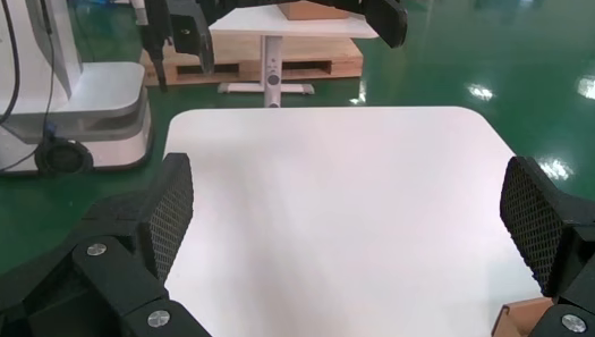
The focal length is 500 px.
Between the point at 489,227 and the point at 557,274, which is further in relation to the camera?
the point at 489,227

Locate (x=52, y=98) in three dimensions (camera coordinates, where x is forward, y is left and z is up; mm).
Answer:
(1793, 874, 253)

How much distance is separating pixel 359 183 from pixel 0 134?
5.215 feet

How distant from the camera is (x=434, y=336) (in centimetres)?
52.7

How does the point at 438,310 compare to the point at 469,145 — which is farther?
the point at 469,145

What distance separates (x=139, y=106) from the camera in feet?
6.381

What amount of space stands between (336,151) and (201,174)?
0.216m

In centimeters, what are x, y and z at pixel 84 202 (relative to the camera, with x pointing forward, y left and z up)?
(180.4, 75.7, -11.9)

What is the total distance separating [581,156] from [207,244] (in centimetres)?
197.0

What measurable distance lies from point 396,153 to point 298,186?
175 millimetres

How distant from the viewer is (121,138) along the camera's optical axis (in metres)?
1.936

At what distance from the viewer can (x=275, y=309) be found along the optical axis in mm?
561

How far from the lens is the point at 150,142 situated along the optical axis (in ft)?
7.022

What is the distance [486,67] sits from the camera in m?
2.759

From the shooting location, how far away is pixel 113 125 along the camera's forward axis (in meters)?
1.913

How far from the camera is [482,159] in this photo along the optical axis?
77.6cm

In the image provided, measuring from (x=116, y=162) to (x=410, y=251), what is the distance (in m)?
1.610

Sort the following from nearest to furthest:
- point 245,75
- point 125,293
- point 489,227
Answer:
point 125,293 → point 489,227 → point 245,75

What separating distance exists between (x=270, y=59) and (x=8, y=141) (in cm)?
104.9

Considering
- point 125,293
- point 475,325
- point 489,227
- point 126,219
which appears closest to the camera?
point 125,293

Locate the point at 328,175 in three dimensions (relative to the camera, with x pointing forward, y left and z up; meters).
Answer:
(0.756, -0.048, -0.010)

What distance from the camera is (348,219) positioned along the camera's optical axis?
67.4 centimetres

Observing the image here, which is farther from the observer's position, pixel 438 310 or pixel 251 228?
pixel 251 228
